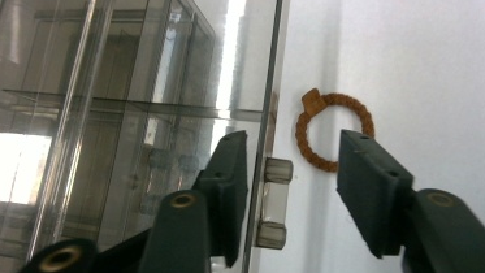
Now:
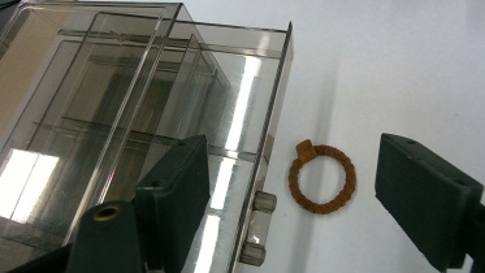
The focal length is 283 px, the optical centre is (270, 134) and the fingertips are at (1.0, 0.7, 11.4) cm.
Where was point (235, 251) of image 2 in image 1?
[251, 234]
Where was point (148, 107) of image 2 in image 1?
[120, 68]
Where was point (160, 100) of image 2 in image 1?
[128, 58]
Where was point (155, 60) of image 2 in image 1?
[108, 9]
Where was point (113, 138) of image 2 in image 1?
[72, 109]
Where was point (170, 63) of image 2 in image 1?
[132, 11]
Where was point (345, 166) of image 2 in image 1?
[360, 116]
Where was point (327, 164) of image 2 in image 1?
[338, 115]
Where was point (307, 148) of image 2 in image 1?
[314, 99]
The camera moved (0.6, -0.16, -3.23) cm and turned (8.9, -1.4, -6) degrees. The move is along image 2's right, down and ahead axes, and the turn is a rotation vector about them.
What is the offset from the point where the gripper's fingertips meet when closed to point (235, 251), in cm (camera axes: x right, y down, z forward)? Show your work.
Match in image 1: (251, 234)
Lens distortion: small
Corrected for the turn = (251, 234) rotated by (-8.9, 1.4, 6) degrees = (243, 284)
Shift in y = 284 − 251 = 33 px
Pixels from centre = 284 − 134 = 150 px
Depth = (focal length × move down − pixels from centre × move ahead) ÷ shift = (283 × (-0.16) − 150 × (-3.23)) ÷ 33 = (-45.28 − (-484.5)) ÷ 33 = 439.22 ÷ 33 = 13.3 cm
Right of the camera = (x − centre x) × depth ÷ focal length = (235 − 270) × 13.3 ÷ 283 = -1.6 cm
Down from the camera = (y − centre y) × depth ÷ focal length = (251 − 134) × 13.3 ÷ 283 = 5.5 cm
From the fingertips = (right, down, depth) − fingertips = (-1.6, 5.5, 13.3) − (1.0, 0.7, 11.4) = (-2.6, 4.8, 1.9) cm
Between the fingers? no
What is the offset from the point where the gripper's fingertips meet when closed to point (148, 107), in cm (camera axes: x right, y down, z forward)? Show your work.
Match in image 1: (120, 68)
Lens distortion: small, but the parallax is too slight for a reliable depth
Depth by eye ≈ 16.5 cm
Right of the camera = (x − centre x) × depth ÷ focal length = (148 − 270) × 16.5 ÷ 283 = -7.1 cm
Down from the camera = (y − centre y) × depth ÷ focal length = (107 − 134) × 16.5 ÷ 283 = -1.6 cm
From the fingertips = (right, down, depth) − fingertips = (-7.1, -1.6, 16.5) − (1.0, 0.7, 11.4) = (-8.1, -2.3, 5.1) cm
Between the fingers? no
